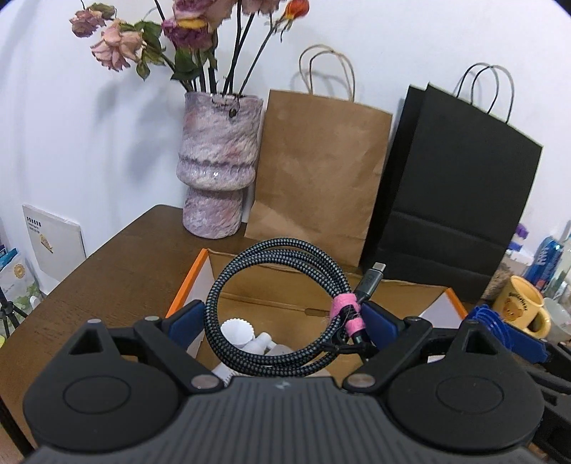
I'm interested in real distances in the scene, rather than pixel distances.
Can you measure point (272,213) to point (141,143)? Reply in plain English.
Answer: Taking depth into account, point (272,213) and point (141,143) are 343 mm apart.
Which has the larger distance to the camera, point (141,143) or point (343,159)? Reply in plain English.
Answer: In this photo, of point (141,143) and point (343,159), the more distant one is point (141,143).
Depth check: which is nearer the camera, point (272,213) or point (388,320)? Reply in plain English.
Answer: In this photo, of point (272,213) and point (388,320), the one closer to the camera is point (388,320).
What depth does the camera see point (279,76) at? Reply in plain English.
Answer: The range from the camera to point (279,76) is 408 mm.
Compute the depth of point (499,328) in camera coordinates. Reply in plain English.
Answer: The distance between the lens and point (499,328) is 148 mm.
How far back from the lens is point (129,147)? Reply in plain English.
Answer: The photo places point (129,147) at a depth of 512 mm.
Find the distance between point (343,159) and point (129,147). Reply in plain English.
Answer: Going straight from point (343,159) to point (129,147) covers 471 mm.
